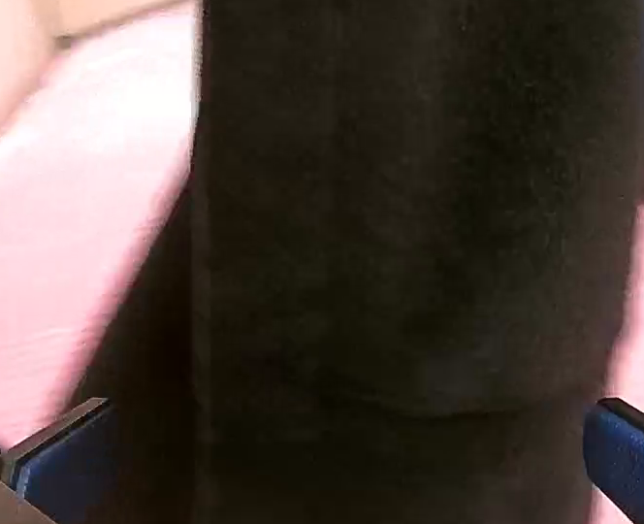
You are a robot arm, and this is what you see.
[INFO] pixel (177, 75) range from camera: 1316 mm.
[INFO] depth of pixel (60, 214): 976 mm.
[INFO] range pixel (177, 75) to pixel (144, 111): 144 mm.
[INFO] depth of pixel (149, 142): 1094 mm.
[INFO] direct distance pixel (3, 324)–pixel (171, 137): 418 mm.
